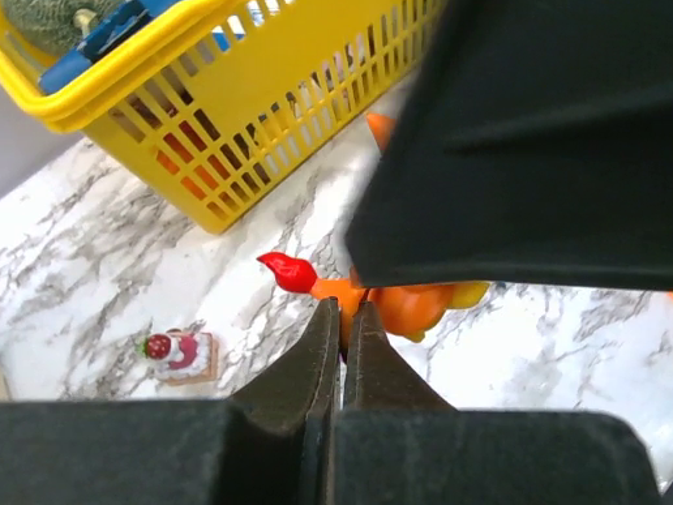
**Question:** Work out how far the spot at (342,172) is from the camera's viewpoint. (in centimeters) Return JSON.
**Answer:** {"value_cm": 55}

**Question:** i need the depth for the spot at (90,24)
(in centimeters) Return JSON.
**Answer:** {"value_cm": 48}

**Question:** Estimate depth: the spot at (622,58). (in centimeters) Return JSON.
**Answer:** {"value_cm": 6}

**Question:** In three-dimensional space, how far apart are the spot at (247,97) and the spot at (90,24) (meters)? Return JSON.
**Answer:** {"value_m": 0.17}

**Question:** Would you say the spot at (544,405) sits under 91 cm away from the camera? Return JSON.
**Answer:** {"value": true}

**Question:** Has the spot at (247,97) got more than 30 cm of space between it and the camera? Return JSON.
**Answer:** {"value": true}

